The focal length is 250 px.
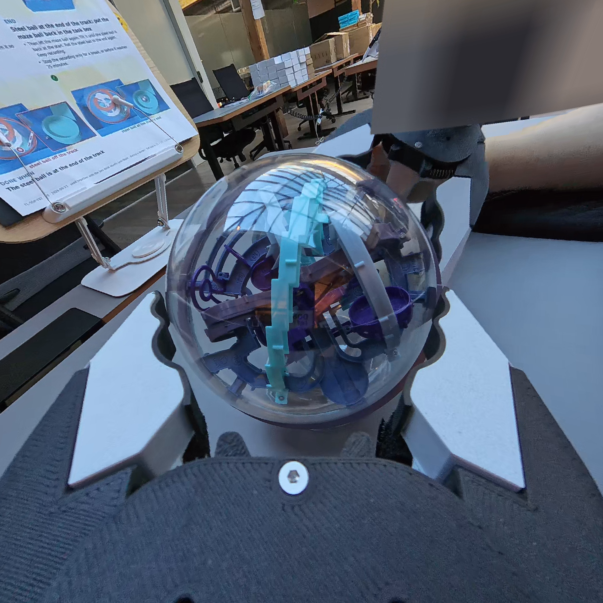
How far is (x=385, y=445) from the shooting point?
6.77 inches

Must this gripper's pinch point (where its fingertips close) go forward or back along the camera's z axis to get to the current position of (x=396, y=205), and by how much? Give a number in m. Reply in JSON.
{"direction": "back", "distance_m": 0.028}

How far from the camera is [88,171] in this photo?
0.33 meters

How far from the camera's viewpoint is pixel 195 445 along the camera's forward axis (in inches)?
7.85

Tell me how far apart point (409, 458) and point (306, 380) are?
0.10 metres

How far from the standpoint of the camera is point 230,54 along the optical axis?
4.94 meters

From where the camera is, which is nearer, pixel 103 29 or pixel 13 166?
pixel 13 166

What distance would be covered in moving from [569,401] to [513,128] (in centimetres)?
54.0

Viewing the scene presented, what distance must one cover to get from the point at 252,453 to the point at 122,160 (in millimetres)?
408

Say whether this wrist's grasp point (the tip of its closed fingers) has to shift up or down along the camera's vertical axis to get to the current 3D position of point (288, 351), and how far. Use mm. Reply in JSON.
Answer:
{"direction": "down", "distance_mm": 36}

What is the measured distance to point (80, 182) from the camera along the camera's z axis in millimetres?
317

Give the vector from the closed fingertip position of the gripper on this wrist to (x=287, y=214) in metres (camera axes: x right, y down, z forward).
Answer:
(-0.005, -0.024, -0.040)

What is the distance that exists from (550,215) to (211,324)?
35.7 cm

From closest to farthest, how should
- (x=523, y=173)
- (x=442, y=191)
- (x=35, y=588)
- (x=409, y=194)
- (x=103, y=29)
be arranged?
(x=35, y=588) < (x=442, y=191) < (x=409, y=194) < (x=523, y=173) < (x=103, y=29)

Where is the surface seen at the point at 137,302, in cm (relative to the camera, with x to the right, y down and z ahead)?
(-24.2, 0.2, 37.4)

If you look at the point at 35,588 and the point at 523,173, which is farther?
the point at 523,173

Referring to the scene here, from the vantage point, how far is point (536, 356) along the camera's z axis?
191 mm

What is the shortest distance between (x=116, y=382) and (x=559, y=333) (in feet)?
0.94

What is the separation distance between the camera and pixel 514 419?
0.210 feet

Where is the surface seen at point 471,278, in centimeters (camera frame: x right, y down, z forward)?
(17.5, -2.4, 25.9)

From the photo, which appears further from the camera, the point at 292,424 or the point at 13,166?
the point at 13,166

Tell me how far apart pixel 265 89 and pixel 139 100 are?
8.878 ft

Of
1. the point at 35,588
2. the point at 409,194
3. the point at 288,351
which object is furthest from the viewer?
the point at 409,194

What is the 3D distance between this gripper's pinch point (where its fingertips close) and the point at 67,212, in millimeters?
329

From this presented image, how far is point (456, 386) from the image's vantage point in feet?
0.24

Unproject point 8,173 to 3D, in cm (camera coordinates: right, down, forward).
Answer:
(-32.1, -14.0, 27.7)

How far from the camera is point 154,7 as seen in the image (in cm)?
369.4
